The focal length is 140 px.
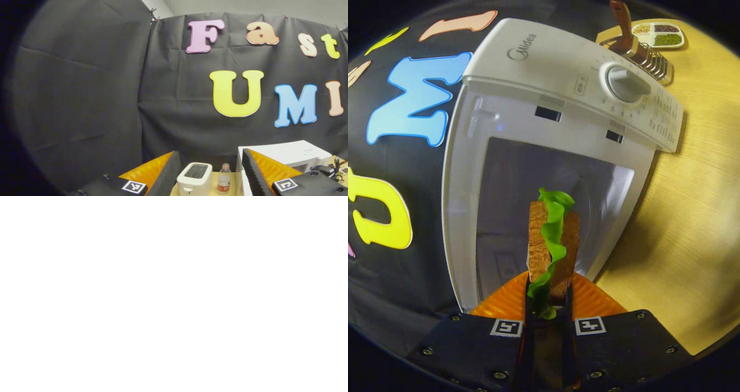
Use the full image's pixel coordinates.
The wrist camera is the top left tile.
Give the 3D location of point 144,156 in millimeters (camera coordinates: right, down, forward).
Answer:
(-261, 511, 938)

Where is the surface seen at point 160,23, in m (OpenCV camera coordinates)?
(-0.165, -0.746, 1.038)

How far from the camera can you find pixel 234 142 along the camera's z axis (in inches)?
28.67

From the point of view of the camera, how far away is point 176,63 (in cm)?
93.3

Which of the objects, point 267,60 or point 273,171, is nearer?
point 273,171

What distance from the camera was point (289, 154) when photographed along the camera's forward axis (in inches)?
15.17

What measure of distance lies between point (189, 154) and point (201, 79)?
569mm

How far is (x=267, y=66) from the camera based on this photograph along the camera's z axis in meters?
0.703

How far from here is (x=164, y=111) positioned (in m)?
0.895

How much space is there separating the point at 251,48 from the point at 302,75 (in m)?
0.449

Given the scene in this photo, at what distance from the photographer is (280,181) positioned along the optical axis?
0.054 m

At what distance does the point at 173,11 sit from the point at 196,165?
2.885 metres

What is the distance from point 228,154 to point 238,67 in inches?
25.94

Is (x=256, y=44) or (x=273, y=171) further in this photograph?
(x=256, y=44)

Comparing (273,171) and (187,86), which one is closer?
(273,171)

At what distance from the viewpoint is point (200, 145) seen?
79.5 centimetres

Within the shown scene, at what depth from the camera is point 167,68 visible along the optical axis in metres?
0.940
